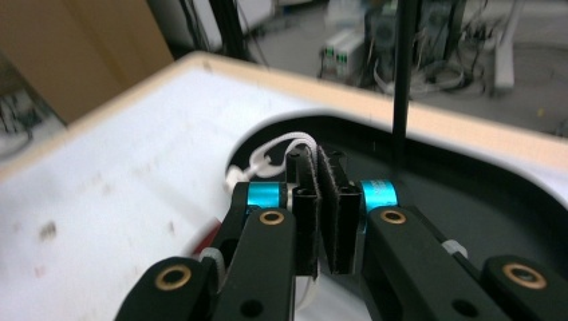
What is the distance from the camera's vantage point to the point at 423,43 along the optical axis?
57.82 inches

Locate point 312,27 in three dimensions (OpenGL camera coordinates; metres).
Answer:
(0.223, 1.016, -2.220)

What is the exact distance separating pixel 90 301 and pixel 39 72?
1.645 meters

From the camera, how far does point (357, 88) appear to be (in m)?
1.492

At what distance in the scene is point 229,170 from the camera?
31.1cm

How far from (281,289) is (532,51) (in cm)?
202.4

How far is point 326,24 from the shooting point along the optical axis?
2.210 m

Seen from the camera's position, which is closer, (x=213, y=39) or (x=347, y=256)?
(x=347, y=256)

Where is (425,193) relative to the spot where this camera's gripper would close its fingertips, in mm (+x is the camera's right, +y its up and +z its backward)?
(122, -24, -155)

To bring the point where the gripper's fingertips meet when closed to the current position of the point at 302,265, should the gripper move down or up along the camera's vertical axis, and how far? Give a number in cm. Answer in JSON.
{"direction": "down", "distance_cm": 2.3}

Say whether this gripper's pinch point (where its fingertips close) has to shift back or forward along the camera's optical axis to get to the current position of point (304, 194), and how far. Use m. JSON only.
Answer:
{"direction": "back", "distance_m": 0.032}

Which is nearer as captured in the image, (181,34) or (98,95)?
(98,95)

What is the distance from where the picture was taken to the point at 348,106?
1.278ft

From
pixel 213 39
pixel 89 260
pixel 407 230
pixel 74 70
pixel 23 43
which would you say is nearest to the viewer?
pixel 407 230

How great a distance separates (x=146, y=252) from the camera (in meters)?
0.282

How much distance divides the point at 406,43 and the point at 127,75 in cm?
187.4

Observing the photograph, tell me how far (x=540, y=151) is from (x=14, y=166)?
2.268 ft

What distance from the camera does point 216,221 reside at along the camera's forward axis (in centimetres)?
29.1

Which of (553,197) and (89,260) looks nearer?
(553,197)

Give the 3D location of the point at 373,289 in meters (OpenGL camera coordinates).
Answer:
(0.021, -0.031, -0.069)

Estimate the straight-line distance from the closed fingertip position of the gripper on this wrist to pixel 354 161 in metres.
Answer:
0.210

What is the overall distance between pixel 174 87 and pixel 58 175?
0.230 metres

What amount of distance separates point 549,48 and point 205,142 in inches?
75.03

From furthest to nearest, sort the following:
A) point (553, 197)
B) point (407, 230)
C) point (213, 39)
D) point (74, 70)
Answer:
point (213, 39) > point (74, 70) > point (553, 197) > point (407, 230)

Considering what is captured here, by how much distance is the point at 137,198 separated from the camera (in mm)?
338

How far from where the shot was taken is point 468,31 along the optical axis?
5.511ft

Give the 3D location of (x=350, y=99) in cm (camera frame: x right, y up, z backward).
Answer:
(9.2, 8.3, -40.1)
